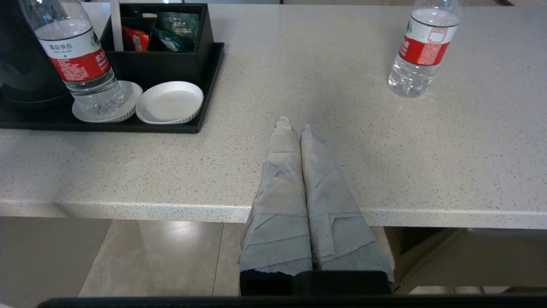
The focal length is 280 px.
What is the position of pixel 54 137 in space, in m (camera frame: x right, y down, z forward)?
(-0.303, -0.035, 0.400)

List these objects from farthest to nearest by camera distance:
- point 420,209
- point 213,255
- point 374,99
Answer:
point 213,255 > point 374,99 > point 420,209

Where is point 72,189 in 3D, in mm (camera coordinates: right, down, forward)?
(-236, 33, 340)

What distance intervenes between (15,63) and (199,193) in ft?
1.09

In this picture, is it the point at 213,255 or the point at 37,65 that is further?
the point at 213,255

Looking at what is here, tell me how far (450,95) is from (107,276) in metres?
1.14

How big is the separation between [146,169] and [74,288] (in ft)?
2.83

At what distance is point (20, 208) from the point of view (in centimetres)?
33.5

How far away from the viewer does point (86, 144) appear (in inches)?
15.31

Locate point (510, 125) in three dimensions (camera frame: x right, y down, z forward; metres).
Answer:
(0.348, -0.053, 0.386)

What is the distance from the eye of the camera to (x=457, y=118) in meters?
0.40

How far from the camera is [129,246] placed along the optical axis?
1055 millimetres

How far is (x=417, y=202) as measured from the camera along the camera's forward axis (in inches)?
12.46

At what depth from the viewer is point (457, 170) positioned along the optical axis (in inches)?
13.44

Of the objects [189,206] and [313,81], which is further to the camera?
[313,81]

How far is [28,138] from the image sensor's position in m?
0.40

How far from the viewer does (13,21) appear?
0.35 metres

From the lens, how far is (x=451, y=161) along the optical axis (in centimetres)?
35.2

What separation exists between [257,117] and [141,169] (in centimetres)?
17.3

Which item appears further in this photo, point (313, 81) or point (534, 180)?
point (313, 81)

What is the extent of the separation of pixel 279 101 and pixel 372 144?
0.512 feet

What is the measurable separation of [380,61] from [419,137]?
0.19 meters

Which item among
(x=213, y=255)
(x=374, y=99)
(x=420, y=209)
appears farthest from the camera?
(x=213, y=255)
